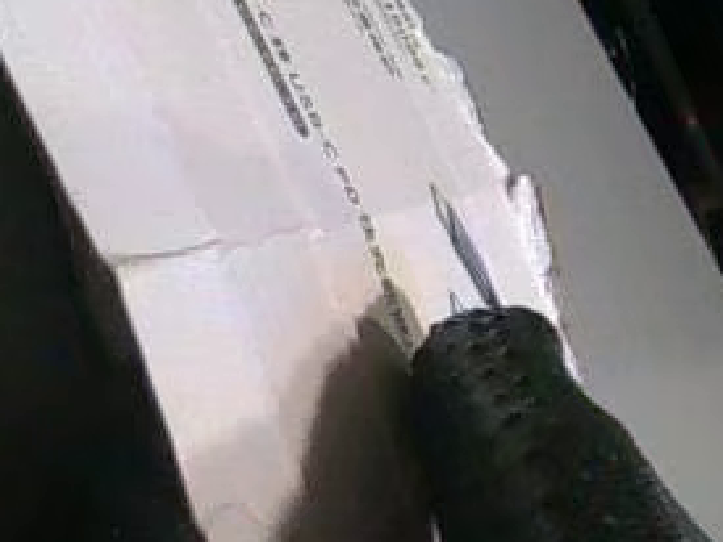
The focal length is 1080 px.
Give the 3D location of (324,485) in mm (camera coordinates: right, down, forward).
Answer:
(-3, 17, 85)

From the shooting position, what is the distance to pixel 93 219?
7.3cm

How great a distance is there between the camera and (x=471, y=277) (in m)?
0.156

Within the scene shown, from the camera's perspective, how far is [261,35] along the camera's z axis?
123mm

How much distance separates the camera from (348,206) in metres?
0.122

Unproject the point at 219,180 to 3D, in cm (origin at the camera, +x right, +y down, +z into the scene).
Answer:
(-1.3, -0.8, 9.3)

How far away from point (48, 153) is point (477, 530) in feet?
0.127

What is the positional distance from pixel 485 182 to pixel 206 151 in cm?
9.5

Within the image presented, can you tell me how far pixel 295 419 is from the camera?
0.280 ft

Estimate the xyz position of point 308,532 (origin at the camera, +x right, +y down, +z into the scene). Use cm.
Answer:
(-0.4, 2.0, 7.9)

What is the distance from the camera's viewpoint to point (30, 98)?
0.074m

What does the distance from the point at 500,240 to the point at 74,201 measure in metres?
0.113

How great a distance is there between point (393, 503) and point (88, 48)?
0.047 m

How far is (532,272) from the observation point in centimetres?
18.7

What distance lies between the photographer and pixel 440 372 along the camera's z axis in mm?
88

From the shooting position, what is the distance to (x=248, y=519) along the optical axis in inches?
2.88
